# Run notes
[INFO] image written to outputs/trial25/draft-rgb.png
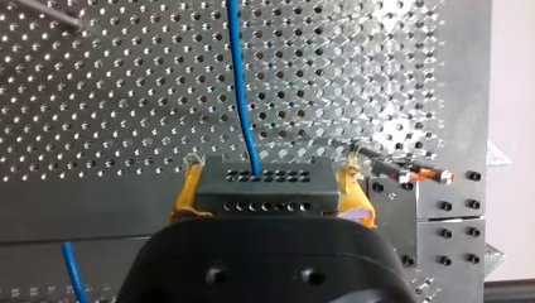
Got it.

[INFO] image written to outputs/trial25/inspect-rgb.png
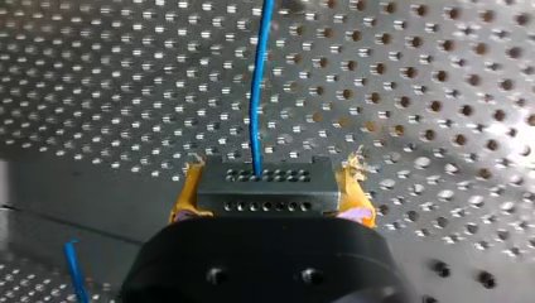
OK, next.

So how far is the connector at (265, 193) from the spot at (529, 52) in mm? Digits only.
224
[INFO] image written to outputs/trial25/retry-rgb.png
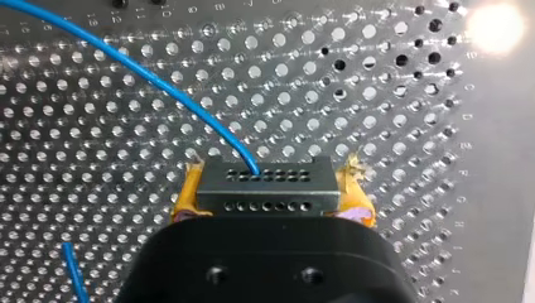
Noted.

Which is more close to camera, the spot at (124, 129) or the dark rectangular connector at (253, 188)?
dark rectangular connector at (253, 188)
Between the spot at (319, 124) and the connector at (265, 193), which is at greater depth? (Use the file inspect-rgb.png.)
spot at (319, 124)
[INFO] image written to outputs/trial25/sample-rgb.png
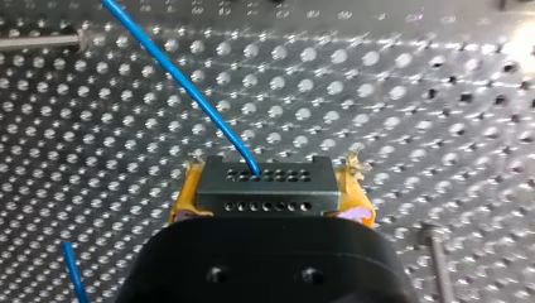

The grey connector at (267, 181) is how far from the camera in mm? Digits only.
117
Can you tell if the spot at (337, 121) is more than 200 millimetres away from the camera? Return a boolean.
true
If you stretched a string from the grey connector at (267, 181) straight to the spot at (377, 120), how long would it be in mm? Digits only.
161
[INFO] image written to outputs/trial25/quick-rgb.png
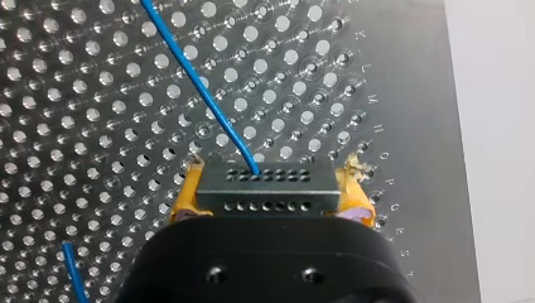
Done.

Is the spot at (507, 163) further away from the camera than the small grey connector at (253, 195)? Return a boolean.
true
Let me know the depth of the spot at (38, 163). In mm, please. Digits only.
281
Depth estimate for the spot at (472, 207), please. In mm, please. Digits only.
272
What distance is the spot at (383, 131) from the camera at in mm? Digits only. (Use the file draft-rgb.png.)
393
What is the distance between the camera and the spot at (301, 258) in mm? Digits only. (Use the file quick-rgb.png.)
77
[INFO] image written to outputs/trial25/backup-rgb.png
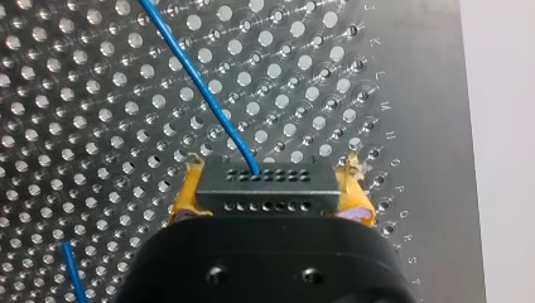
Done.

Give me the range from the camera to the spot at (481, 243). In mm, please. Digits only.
276
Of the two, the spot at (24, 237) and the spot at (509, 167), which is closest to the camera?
spot at (509, 167)
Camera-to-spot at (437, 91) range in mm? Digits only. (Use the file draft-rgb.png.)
389
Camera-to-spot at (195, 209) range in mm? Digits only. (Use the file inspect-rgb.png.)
115
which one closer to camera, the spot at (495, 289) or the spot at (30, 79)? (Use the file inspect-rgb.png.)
spot at (495, 289)
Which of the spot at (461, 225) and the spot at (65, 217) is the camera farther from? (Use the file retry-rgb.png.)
spot at (65, 217)
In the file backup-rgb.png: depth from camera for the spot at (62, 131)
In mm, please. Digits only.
270
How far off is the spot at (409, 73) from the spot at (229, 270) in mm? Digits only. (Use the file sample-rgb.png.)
208
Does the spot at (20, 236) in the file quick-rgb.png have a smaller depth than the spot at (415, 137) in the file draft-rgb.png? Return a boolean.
true
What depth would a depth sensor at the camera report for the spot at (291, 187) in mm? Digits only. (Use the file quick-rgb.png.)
113
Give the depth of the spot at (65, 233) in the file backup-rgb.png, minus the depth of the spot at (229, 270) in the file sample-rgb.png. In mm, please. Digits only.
230
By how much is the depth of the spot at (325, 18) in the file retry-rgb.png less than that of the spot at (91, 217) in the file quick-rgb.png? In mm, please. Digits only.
39
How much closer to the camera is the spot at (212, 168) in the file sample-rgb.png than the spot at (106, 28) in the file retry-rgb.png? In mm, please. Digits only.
162
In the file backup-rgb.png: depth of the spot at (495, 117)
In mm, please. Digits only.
244
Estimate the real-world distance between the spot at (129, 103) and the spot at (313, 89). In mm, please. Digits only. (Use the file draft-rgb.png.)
189
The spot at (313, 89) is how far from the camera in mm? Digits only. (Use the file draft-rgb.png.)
387
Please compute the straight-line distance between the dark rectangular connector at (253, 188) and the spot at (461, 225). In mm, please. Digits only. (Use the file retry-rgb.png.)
231
